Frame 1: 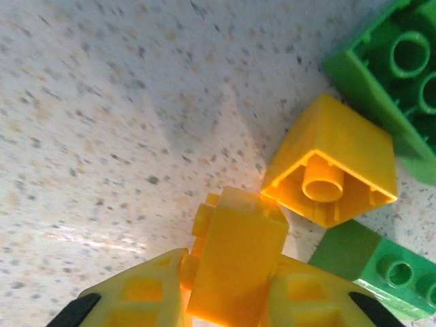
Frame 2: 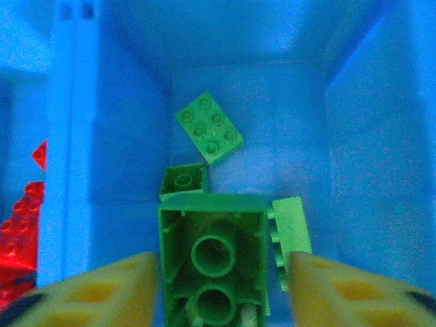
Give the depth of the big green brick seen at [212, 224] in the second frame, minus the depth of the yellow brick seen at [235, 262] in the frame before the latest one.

2.1 cm.

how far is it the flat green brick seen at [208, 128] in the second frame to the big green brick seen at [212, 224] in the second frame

11.3 cm.

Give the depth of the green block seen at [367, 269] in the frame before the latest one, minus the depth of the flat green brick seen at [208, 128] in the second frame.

-11.1 cm.

